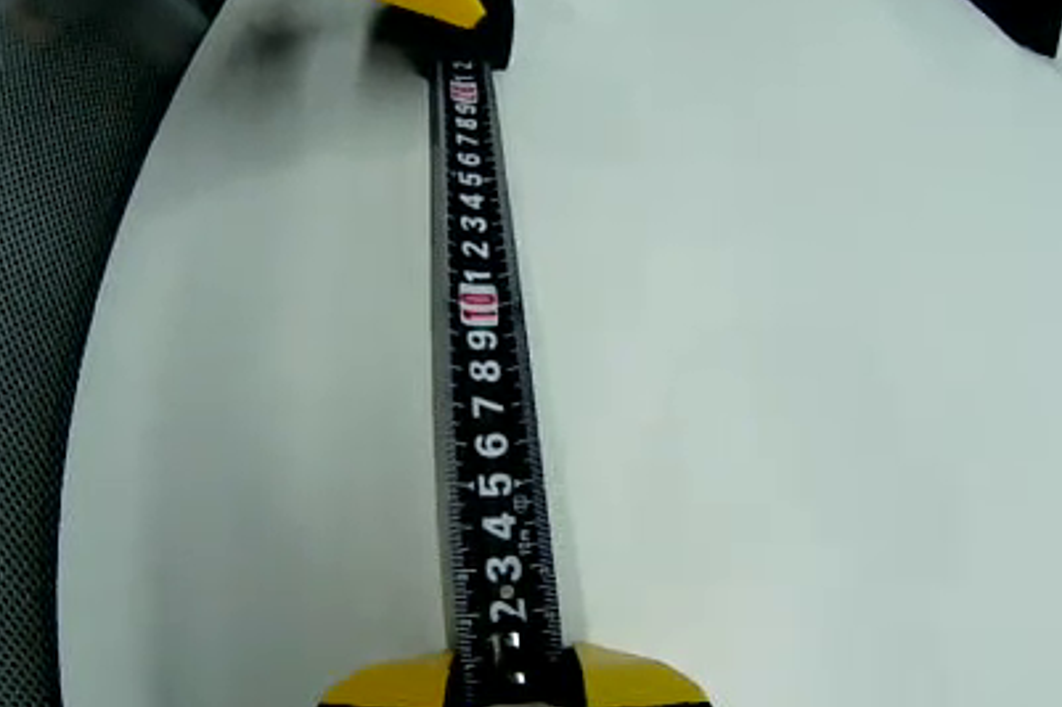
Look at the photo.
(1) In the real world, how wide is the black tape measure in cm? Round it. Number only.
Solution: 2
